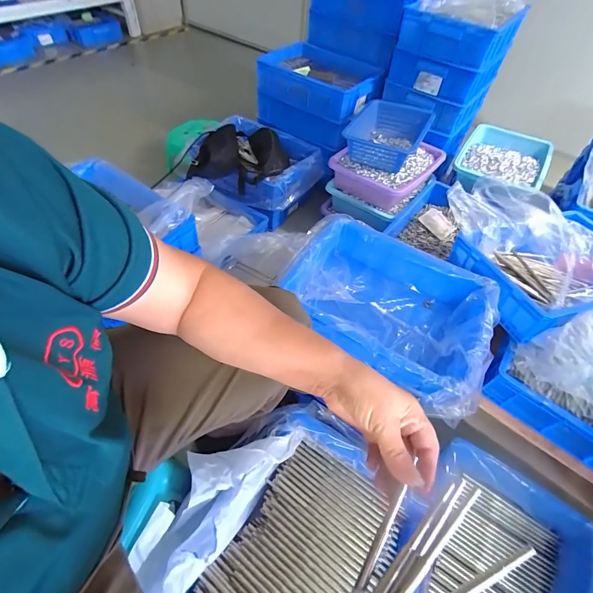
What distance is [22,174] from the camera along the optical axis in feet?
0.642

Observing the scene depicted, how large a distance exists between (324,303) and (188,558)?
538 mm

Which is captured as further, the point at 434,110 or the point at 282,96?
the point at 282,96

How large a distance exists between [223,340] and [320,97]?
1155mm

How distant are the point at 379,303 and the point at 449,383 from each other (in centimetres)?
26.6

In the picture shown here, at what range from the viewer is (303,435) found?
656mm

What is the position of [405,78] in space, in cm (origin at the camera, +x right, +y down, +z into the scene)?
(38.2, -76.7, 116.5)

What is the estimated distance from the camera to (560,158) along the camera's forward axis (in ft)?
5.804

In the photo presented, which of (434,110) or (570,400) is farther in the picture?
(434,110)

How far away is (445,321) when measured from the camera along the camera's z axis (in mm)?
783

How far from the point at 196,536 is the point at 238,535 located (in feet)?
0.334

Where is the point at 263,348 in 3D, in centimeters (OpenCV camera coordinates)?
(-3.5, 5.6, 35.1)

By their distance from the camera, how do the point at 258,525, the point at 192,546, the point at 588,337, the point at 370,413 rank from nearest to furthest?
the point at 370,413 < the point at 192,546 < the point at 258,525 < the point at 588,337

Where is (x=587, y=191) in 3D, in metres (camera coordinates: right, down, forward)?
(0.874, -0.314, 0.994)

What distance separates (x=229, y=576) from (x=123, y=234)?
555mm

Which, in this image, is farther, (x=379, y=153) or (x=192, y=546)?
(x=379, y=153)

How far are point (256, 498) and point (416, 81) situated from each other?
4.368 ft

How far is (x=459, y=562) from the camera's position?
679 mm

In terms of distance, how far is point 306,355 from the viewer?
0.344 m

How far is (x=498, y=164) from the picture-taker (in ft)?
3.863

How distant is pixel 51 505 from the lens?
0.742 feet

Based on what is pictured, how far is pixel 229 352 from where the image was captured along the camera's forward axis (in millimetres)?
363

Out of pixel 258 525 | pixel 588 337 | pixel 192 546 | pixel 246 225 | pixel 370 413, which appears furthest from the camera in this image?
pixel 246 225
